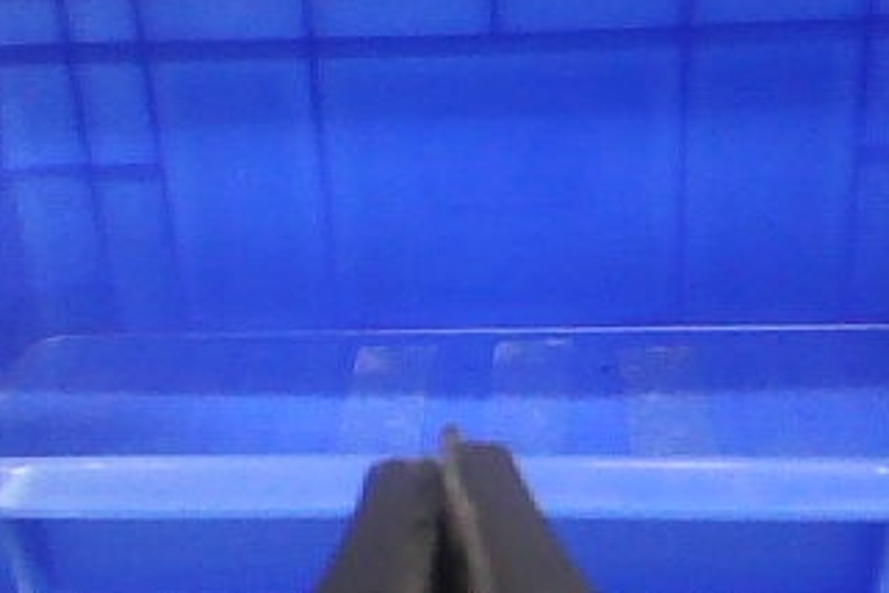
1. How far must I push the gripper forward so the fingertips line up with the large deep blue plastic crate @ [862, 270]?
39.0 centimetres.
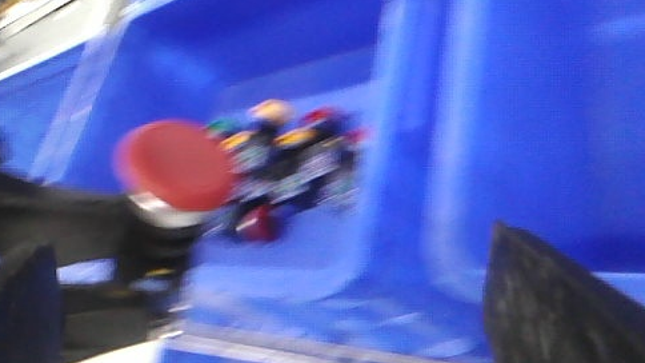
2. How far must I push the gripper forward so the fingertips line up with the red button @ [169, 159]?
8.3 centimetres.
